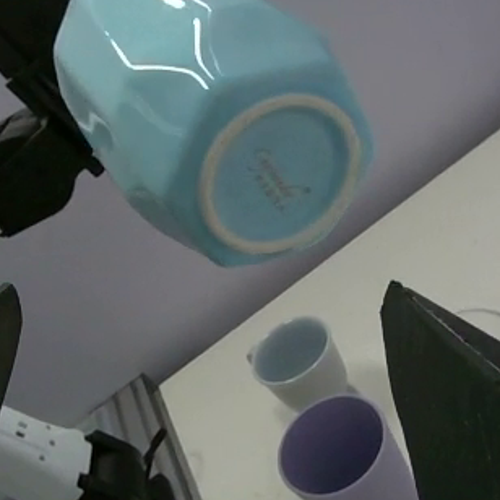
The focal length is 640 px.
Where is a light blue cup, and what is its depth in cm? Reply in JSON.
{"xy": [213, 103], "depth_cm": 15.3}
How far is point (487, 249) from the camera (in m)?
0.719
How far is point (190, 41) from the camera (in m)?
0.164
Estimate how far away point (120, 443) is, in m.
0.590
